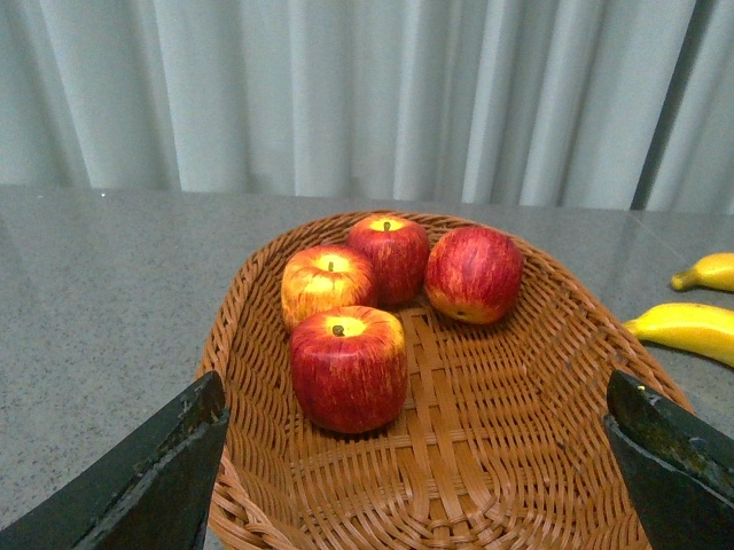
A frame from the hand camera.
the apple at column 348, row 350 approach-axis distance ahead of gripper (cm): 11.0
planar fingertip move to the wicker basket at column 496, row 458 (cm; use signs: + is right and down): 6.3, 14.2
the banana at column 700, row 329 lateral offset from the fingertips (cm; count right as positive): 24.7
